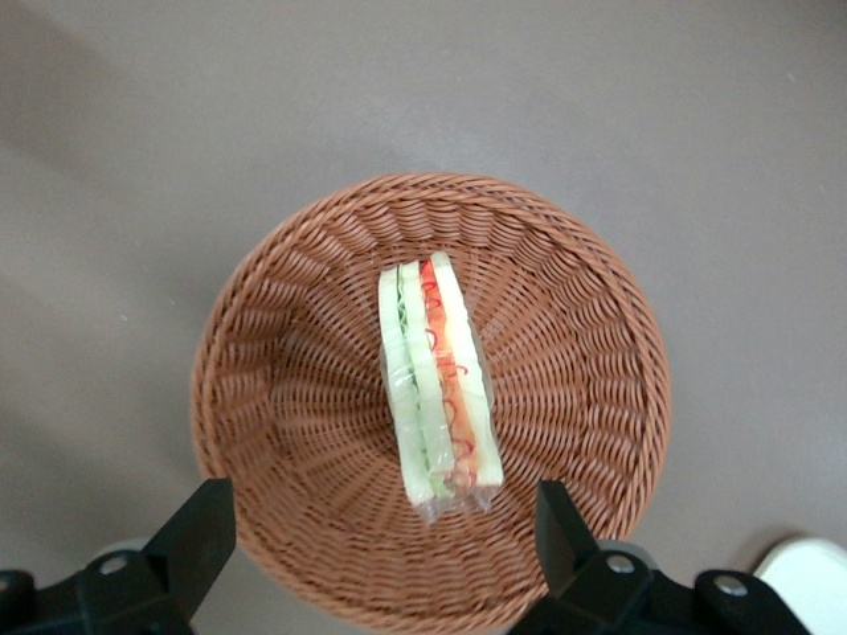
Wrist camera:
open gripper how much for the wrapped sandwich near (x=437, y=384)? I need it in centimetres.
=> 5.1cm
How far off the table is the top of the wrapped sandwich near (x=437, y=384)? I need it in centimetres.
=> 13.1cm
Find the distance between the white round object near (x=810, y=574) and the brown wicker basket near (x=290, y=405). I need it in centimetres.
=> 40.3cm
